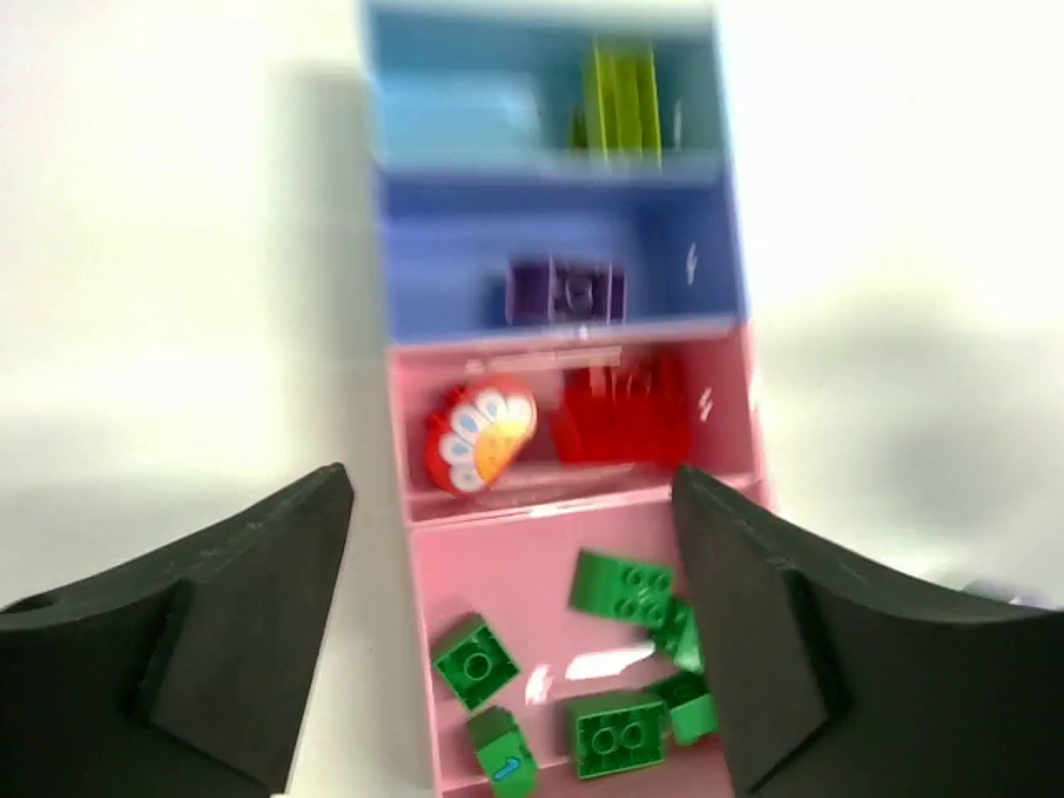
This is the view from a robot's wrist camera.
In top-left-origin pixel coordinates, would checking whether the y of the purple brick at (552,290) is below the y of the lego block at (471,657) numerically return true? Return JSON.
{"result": "yes"}
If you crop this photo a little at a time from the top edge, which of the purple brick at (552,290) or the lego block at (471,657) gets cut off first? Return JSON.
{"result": "the purple brick"}
